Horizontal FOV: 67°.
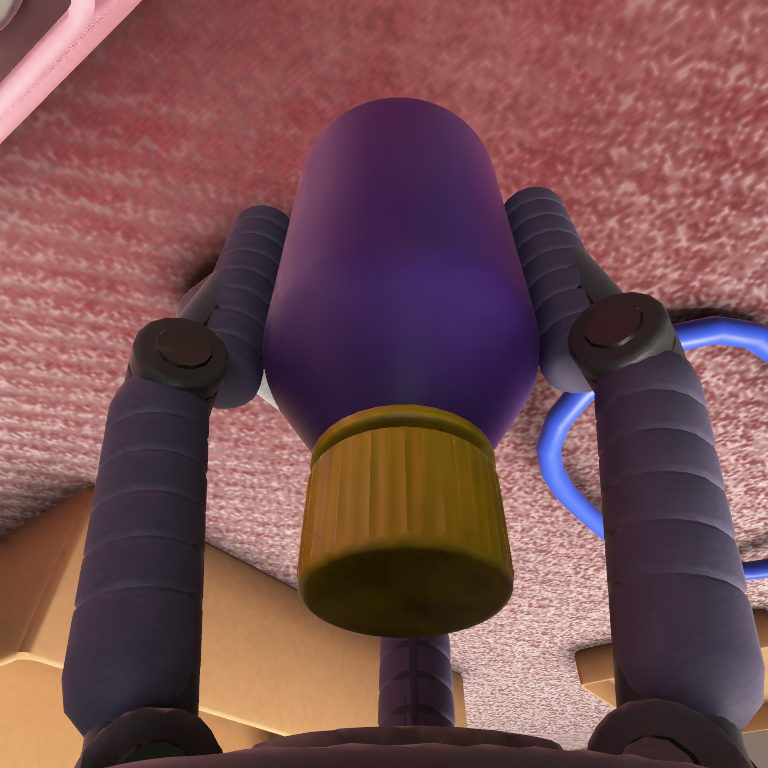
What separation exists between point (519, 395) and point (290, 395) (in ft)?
0.11

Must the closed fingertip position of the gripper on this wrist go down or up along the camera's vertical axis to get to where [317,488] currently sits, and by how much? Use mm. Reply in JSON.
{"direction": "down", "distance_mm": 28}

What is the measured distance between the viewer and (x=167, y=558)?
0.215 feet

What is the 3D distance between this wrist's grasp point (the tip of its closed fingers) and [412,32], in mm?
160

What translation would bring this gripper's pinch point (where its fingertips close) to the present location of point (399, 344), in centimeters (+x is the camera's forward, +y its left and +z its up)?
(-5.3, 0.2, -1.0)

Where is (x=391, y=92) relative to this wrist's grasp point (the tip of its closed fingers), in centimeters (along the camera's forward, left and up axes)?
(11.7, 0.1, 10.9)

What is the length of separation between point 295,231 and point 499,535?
6.2 centimetres

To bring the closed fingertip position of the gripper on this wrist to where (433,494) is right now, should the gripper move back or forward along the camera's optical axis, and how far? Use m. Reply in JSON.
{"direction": "back", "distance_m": 0.065}

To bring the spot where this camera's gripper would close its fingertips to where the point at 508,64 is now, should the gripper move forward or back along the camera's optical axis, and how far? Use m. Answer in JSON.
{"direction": "forward", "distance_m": 0.109}

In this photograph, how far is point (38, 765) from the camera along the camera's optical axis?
641mm

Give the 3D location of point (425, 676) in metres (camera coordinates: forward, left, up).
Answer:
(0.104, -0.007, -0.053)

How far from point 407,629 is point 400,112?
3.70 inches

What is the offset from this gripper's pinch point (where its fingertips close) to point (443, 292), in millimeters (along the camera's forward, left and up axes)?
(-51, -4, -3)

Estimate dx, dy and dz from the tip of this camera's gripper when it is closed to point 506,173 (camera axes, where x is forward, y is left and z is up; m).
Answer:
(0.143, -0.054, 0.084)

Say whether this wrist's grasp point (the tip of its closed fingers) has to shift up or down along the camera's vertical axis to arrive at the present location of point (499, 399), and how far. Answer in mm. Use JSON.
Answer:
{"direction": "down", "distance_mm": 18}

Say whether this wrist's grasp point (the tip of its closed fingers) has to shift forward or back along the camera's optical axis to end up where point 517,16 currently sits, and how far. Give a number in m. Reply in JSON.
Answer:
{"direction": "forward", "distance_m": 0.097}

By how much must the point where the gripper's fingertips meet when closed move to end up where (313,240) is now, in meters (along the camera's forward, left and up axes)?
(-0.040, 0.015, 0.007)

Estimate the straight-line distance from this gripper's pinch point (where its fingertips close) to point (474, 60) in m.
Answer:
0.16

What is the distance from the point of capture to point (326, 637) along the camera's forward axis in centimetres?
58.7

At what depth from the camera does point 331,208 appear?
0.09 m
